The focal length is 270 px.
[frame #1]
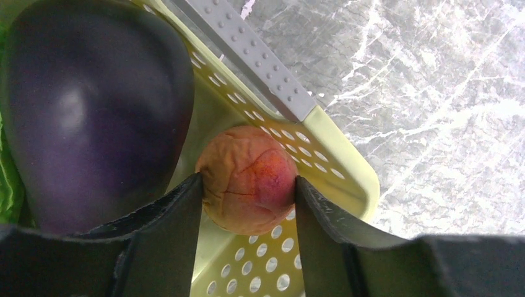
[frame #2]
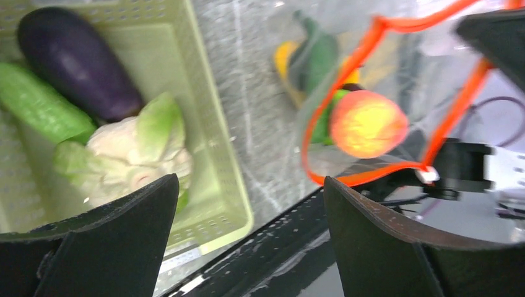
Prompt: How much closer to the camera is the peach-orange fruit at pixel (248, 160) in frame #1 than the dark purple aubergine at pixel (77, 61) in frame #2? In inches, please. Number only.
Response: 4.9

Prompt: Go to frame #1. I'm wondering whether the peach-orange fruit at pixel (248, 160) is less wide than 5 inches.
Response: Yep

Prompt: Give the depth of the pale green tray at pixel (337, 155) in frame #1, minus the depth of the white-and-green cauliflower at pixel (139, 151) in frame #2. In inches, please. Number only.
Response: -5.5

